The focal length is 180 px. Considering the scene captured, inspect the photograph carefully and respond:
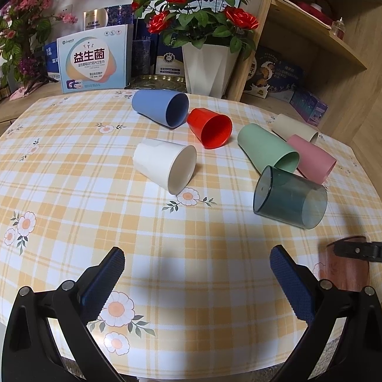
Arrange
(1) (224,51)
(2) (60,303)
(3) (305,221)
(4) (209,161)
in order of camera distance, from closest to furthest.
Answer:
1. (2) (60,303)
2. (3) (305,221)
3. (4) (209,161)
4. (1) (224,51)

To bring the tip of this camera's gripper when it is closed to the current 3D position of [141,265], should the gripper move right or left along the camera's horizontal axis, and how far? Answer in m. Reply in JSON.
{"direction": "left", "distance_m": 0.056}

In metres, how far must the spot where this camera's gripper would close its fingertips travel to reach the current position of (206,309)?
0.086

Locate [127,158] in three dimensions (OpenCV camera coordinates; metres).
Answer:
(-0.099, -0.050, 0.268)

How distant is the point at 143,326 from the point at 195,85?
1.839ft

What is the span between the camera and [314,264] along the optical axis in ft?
0.650

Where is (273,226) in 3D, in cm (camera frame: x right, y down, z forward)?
(11.4, 4.8, 23.1)

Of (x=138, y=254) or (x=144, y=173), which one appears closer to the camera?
(x=138, y=254)

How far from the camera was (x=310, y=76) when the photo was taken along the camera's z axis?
58.9 cm

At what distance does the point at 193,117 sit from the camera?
302mm

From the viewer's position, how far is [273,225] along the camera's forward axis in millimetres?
231

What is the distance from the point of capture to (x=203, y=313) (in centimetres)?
15.2

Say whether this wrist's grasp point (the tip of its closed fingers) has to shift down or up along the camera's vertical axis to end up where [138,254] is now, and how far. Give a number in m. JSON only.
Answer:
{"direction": "down", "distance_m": 0.031}

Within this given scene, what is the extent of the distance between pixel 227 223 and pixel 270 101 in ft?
2.158

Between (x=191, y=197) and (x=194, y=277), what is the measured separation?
10.6cm

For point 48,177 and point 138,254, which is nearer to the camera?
point 138,254

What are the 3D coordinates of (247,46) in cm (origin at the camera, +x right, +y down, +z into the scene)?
(12.9, -34.1, 30.9)

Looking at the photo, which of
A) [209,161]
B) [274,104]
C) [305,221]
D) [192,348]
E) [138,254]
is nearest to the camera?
[192,348]

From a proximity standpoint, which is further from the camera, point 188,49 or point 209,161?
point 188,49

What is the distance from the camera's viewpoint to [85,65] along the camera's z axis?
421 millimetres

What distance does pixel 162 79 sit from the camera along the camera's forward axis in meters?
0.598

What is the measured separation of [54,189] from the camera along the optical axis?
0.691ft

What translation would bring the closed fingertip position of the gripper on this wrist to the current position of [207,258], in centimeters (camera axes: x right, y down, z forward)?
(1.4, 3.7, 6.1)

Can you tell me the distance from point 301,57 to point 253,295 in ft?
3.135

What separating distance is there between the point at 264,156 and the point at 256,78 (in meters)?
0.527

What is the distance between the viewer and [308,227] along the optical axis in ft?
0.686

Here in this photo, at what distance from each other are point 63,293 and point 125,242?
133mm
